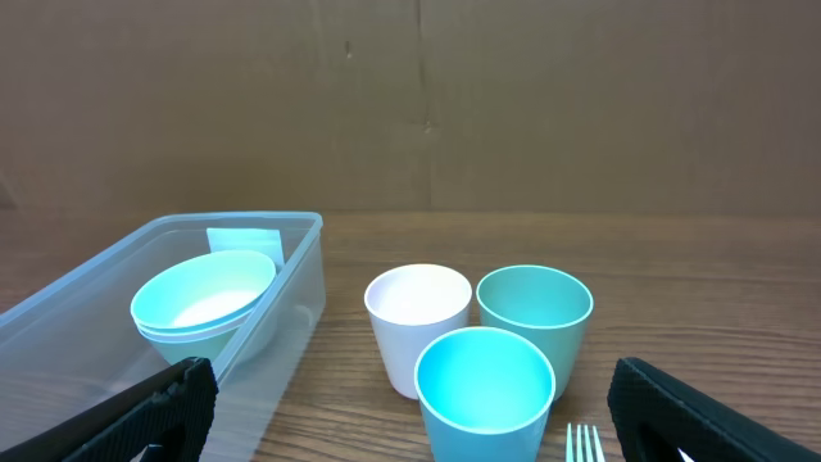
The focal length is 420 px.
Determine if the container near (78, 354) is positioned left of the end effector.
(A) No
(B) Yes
B
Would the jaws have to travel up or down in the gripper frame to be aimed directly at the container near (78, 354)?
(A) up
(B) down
B
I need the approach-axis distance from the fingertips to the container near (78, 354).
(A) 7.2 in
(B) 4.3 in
A
